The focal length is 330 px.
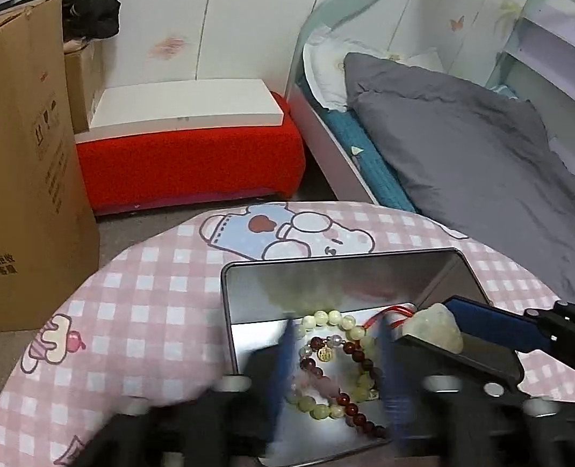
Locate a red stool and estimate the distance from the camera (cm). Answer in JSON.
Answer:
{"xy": [189, 160], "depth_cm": 99.4}

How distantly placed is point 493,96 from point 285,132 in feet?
2.98

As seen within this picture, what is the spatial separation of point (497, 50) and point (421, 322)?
1.86m

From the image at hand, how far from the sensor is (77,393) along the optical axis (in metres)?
0.15

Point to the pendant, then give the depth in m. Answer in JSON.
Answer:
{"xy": [434, 329], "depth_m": 0.139}

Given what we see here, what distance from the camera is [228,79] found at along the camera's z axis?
46.10 inches

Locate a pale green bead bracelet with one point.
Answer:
[335, 321]

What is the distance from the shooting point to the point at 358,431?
0.16 metres

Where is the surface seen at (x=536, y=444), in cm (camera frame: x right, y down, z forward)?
(5.7, 5.1, 5.0)

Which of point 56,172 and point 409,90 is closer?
point 56,172

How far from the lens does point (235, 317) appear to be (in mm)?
190

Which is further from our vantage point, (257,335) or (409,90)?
(409,90)

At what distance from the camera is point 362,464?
5.94 inches

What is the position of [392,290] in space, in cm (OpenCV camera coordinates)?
(6.7, 3.7, 20.5)

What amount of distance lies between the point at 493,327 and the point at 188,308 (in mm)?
176

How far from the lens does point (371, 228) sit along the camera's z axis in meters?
0.28

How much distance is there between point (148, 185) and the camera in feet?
3.30

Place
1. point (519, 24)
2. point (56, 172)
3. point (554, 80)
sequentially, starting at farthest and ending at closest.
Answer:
point (519, 24) > point (554, 80) > point (56, 172)

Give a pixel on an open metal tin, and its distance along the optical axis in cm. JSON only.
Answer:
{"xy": [249, 294], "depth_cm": 17.2}

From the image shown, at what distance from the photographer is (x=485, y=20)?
116.0 centimetres

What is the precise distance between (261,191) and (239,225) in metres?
0.95

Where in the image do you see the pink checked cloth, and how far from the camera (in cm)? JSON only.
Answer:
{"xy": [146, 326], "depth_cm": 18.8}
